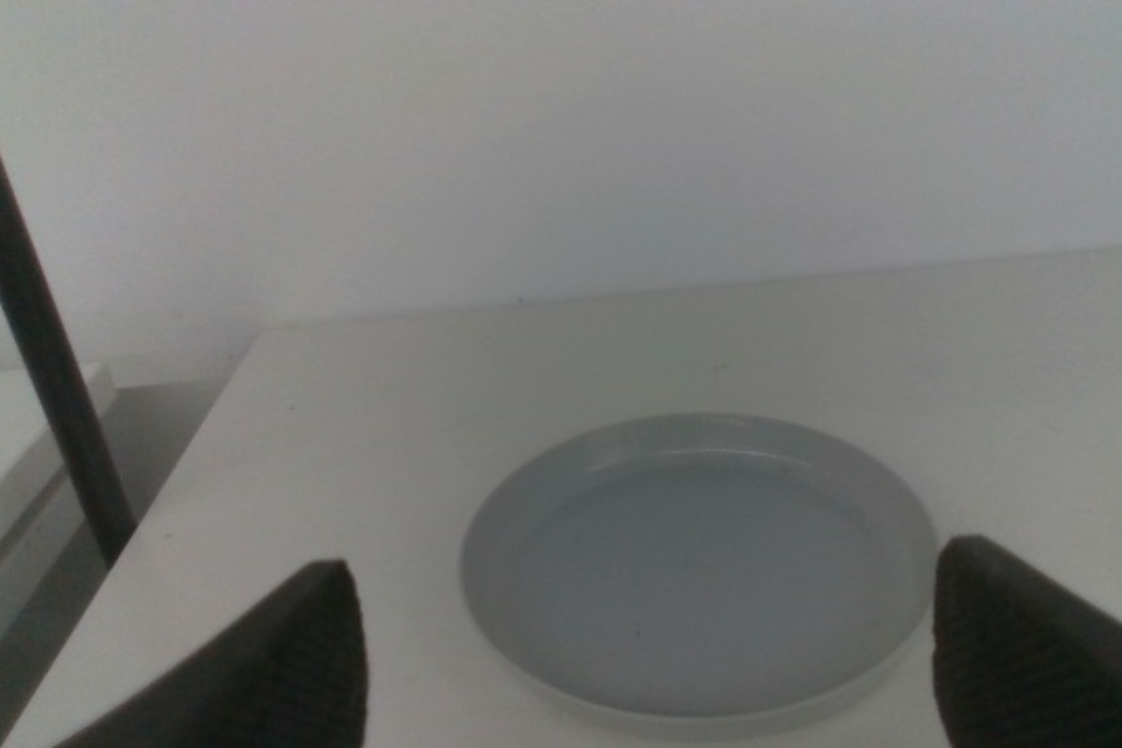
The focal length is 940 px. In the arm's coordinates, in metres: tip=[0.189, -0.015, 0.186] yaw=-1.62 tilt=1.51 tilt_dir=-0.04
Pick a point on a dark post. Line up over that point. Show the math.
Dark post: at (40, 331)
Where the gripper would land: below the image
Offset right in the image: about -0.254 m
Offset up in the image: about 0.276 m
Image right, in the arm's axes = (cos(yaw), sin(yaw)) = (cos(-1.62), sin(-1.62)) = (-0.049, -0.999)
Image up, in the arm's axes = (-sin(yaw), cos(yaw)) = (0.999, -0.049)
Move = offset right * image right + offset up * image up = -0.254 * (-0.049, -0.999) + 0.276 * (0.999, -0.049) = (0.288, 0.240) m
Target = tip + move = (0.189, -0.015) + (0.288, 0.240) = (0.477, 0.225) m
Length of the move = sqrt(0.288^2 + 0.240^2) = 0.375 m
Lined up before the move (within 0.02 m)? 0.375 >= 0.02, so no
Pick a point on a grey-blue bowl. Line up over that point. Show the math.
Grey-blue bowl: at (703, 562)
Where the gripper would land: below the image
Offset right in the image: about 0.019 m
Offset up in the image: about 0.221 m
Image right, in the arm's axes = (cos(yaw), sin(yaw)) = (cos(-1.62), sin(-1.62)) = (-0.049, -0.999)
Image up, in the arm's axes = (-sin(yaw), cos(yaw)) = (0.999, -0.049)
Move = offset right * image right + offset up * image up = 0.019 * (-0.049, -0.999) + 0.221 * (0.999, -0.049) = (0.220, -0.030) m
Target = tip + move = (0.189, -0.015) + (0.220, -0.030) = (0.409, -0.045) m
Length of the move = sqrt(0.220^2 + (-0.030)^2) = 0.222 m
Lined up before the move (within 0.02 m)? 0.222 >= 0.02, so no
